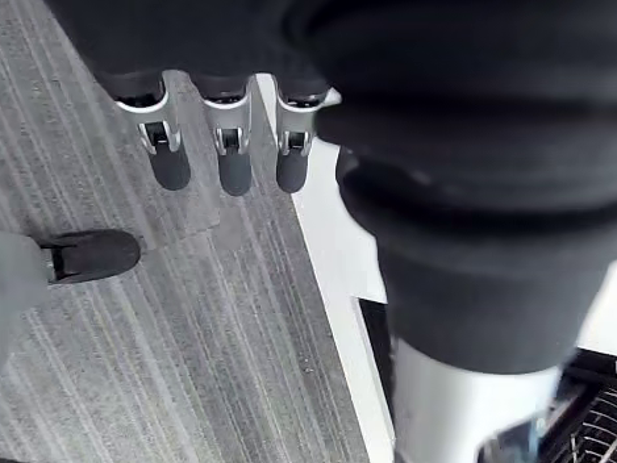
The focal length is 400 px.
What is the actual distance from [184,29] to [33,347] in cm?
58.9

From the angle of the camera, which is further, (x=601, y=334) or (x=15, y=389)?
(x=15, y=389)

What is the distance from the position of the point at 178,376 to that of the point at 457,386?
25.12 inches

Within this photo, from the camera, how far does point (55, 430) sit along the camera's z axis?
54.5 cm

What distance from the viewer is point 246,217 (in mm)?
663

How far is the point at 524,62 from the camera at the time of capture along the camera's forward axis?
4.6 centimetres

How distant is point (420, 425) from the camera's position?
68 millimetres

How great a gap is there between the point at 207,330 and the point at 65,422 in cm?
21.4

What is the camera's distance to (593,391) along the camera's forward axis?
1.355 ft

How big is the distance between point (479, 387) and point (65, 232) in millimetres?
571

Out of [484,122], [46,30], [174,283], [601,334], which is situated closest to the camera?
[484,122]

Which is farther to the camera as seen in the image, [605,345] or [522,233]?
[605,345]

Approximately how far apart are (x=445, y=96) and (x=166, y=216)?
0.588 meters

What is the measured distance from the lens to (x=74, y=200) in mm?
526

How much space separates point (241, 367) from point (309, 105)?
62.2 centimetres

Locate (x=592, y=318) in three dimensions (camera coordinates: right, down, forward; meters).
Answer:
(0.280, 0.086, 0.391)

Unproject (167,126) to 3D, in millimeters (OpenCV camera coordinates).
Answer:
(-53, -40, 151)

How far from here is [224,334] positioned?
662mm

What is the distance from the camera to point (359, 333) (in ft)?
2.552

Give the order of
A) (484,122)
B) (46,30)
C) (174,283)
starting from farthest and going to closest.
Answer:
1. (174,283)
2. (46,30)
3. (484,122)

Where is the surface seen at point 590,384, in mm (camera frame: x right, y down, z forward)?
(297, 161, 420)

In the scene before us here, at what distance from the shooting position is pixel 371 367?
0.792 m

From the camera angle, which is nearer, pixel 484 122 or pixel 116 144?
pixel 484 122
